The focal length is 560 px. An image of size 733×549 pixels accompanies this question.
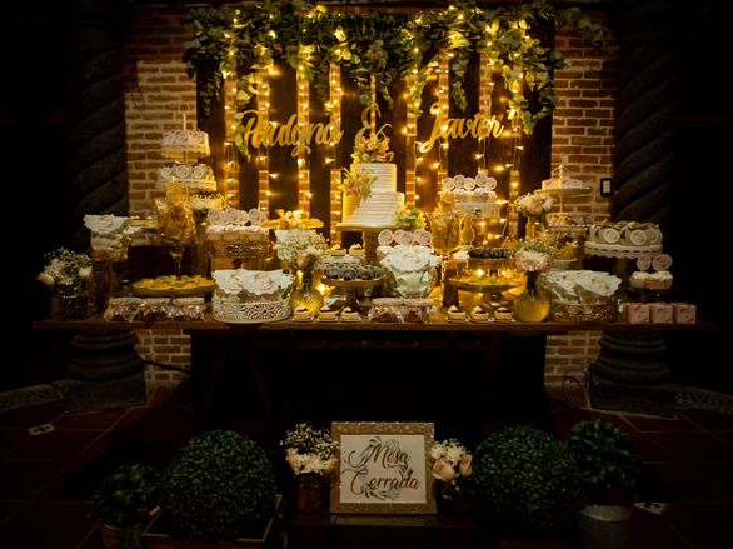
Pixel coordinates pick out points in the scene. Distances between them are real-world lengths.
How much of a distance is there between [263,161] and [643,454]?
14.6 ft

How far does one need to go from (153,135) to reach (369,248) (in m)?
2.86

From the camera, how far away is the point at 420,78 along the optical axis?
17.9 feet

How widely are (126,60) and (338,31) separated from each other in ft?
7.43

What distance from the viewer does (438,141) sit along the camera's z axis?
5.92 metres

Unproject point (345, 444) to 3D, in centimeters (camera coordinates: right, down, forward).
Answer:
(-11, 90, 297)

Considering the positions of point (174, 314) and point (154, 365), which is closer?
point (174, 314)

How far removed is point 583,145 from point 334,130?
261cm

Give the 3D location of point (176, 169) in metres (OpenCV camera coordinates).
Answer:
(-1.56, -0.87, 4.57)

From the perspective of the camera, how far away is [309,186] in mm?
5946

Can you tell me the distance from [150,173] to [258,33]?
1828 millimetres

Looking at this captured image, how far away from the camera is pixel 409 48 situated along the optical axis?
17.2ft

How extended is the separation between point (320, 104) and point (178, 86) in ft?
4.85

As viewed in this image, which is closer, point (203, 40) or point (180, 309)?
point (180, 309)

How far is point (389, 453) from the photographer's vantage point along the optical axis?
2964 millimetres

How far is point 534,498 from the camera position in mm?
2552

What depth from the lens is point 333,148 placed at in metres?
5.93

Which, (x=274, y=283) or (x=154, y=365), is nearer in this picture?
(x=274, y=283)

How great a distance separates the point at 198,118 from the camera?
5804mm

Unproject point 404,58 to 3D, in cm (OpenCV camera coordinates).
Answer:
(37, -209, 537)

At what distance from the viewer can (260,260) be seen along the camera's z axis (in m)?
4.11
